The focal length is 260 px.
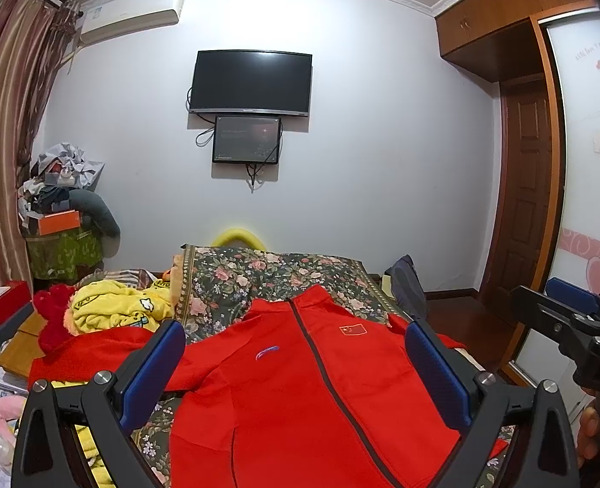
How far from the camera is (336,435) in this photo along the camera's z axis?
30.0cm

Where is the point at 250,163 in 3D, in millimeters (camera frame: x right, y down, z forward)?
(-282, -469, 1473)

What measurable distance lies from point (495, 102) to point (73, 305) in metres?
2.954

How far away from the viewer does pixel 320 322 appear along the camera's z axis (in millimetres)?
633

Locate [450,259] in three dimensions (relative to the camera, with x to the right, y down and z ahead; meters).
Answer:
(1.226, 0.119, 1.918)

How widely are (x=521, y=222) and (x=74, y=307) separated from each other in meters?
2.551

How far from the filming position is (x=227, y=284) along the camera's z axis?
2.534 ft

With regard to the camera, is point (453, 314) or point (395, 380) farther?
point (453, 314)

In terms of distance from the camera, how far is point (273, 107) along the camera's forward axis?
1391mm

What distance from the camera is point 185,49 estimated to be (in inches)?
48.80

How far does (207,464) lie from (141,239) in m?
1.588

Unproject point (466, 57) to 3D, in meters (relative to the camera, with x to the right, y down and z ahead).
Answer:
(1.281, -1.425, 1.333)

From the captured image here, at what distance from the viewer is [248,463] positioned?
255mm

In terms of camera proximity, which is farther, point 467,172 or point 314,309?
point 467,172

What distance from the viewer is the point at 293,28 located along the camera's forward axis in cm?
130.8

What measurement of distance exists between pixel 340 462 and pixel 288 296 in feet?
1.846

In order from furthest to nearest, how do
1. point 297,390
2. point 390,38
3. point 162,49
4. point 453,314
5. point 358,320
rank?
point 453,314 > point 390,38 > point 162,49 > point 358,320 > point 297,390

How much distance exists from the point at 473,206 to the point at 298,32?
6.066 feet

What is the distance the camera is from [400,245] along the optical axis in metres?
1.809

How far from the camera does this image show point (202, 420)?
340 millimetres

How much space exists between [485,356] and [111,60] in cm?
314.1

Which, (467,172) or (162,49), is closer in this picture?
(162,49)

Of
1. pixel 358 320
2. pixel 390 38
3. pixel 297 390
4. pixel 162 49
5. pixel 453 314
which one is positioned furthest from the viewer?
pixel 453 314
